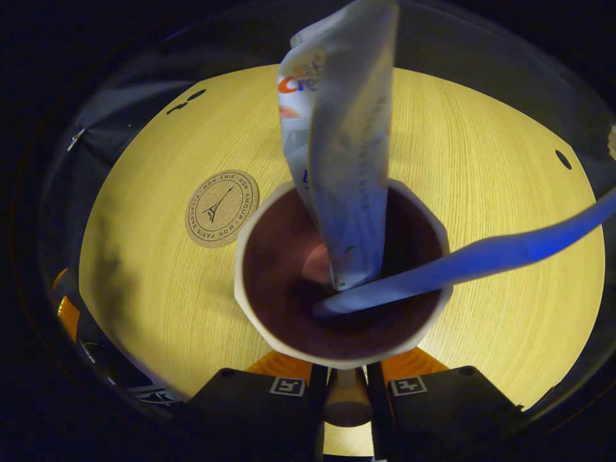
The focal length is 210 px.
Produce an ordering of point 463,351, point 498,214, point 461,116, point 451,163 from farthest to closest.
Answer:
point 461,116 > point 451,163 > point 498,214 > point 463,351

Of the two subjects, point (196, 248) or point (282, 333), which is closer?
point (282, 333)

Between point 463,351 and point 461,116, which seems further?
point 461,116

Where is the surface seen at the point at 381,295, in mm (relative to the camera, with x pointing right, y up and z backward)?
(27, -27, -70)

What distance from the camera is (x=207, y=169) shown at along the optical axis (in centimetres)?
21.6

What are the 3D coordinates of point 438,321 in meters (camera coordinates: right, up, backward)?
(0.096, -0.078, -0.119)

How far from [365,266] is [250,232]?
0.05 meters

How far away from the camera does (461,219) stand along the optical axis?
141 millimetres

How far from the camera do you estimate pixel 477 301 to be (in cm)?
11.5

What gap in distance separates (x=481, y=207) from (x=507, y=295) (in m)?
0.10

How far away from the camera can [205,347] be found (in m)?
0.15

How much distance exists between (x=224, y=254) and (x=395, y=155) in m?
0.19

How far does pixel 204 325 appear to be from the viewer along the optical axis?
157 millimetres

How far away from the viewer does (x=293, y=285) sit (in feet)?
0.38

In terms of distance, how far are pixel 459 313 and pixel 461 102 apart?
33.6 cm

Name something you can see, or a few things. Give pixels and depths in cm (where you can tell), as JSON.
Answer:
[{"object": "tube", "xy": [350, 167]}, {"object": "brush", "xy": [497, 253], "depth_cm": 3.2}, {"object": "coaster", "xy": [221, 208], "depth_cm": 19.1}, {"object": "cup", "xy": [266, 321], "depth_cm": 6.6}]

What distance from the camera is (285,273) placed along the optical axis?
4.30 inches

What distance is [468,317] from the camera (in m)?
0.11
